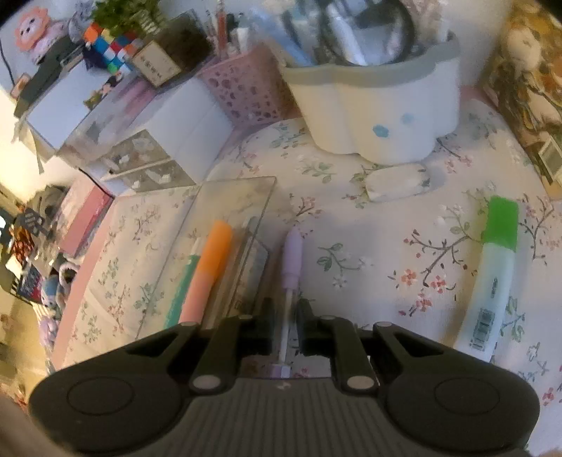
From the lens, the point at (299, 19) is about 11.8 centimeters away.
The 3D distance between the point at (461, 113) and the point at (412, 140) comes to 8.7 centimeters.
The depth of the point at (461, 113) is 17.9 centimeters.
From the lens, the point at (440, 317) is about 12.8 centimeters away.
Measured from the camera, the point at (393, 278) is 15.2 centimeters away.
